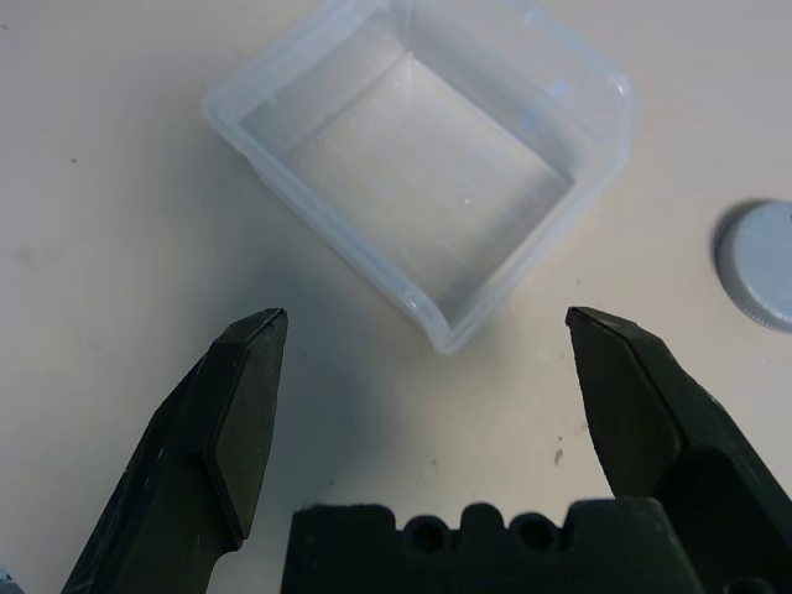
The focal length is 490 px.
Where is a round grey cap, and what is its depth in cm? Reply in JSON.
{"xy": [755, 250], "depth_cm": 17.3}
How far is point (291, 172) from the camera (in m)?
0.185
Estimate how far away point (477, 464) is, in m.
0.155
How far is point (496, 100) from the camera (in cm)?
19.6
